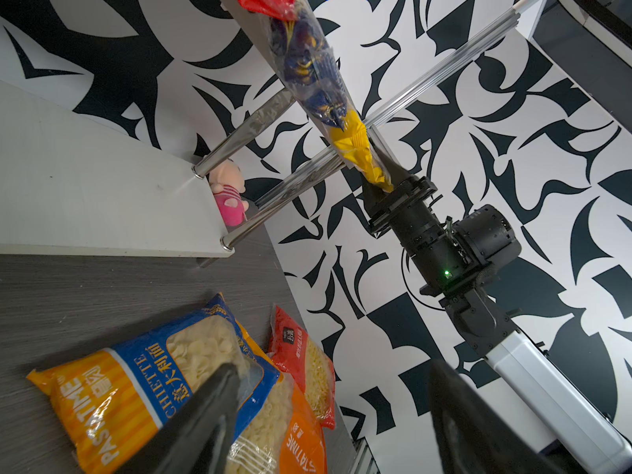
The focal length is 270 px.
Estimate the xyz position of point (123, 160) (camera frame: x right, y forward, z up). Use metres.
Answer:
(-0.284, 0.407, 0.107)

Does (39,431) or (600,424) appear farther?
(600,424)

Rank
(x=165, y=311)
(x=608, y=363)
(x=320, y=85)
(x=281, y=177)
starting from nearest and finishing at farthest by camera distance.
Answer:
1. (x=320, y=85)
2. (x=165, y=311)
3. (x=608, y=363)
4. (x=281, y=177)

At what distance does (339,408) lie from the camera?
30.03 inches

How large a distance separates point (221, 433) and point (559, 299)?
2.621 ft

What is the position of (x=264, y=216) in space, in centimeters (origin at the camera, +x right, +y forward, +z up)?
(-9.0, 48.2, 3.6)

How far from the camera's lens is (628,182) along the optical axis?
0.57 metres

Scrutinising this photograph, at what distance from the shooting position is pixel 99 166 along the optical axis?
36.6 centimetres

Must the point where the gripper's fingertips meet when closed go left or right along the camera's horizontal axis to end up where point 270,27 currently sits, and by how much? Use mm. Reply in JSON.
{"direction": "left", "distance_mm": 30}

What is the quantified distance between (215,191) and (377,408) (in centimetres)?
67.1

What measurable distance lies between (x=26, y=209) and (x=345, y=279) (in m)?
0.67

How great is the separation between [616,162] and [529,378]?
2.045ft

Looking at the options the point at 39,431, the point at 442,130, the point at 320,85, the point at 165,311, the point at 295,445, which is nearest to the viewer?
the point at 320,85

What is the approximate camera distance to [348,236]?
2.701 feet

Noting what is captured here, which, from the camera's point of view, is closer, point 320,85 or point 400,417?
point 320,85

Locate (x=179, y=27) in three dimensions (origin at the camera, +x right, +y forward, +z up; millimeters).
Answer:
(-223, 438, 323)

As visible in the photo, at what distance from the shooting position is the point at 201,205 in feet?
1.69

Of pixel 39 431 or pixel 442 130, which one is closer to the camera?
pixel 39 431

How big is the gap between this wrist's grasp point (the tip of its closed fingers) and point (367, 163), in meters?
0.21

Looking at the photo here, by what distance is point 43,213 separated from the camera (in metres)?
0.28

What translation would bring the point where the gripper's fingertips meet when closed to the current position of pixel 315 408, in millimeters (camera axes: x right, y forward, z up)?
(-4, 464, -282)

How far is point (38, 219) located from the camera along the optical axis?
0.906ft

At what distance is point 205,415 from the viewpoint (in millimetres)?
72

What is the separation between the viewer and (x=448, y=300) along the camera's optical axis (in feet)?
1.10

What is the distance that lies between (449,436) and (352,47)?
0.70 metres

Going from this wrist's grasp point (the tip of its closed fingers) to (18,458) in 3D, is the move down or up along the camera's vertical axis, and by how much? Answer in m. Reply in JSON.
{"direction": "down", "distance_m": 0.123}

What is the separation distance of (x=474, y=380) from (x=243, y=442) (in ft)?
1.86
